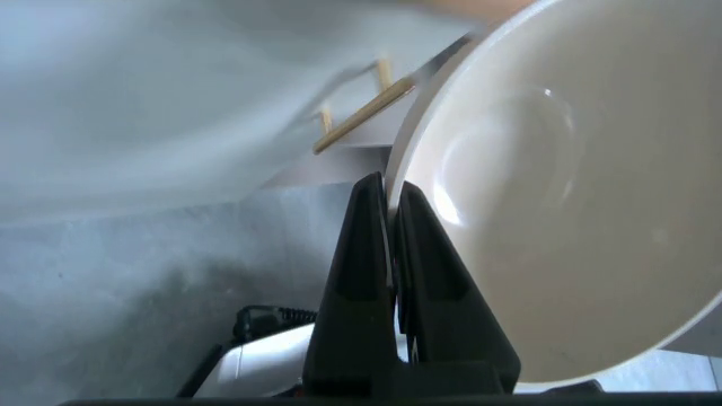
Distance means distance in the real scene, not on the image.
[INFO] distant one of point (191,384), point (557,326): point (191,384)
[INFO] spatial distance point (191,384) to point (557,326): 573 millimetres
[INFO] point (643,325)–point (109,381) distance: 847 millimetres
[INFO] farther from camera (point (643,325) vs point (103,300)): point (103,300)
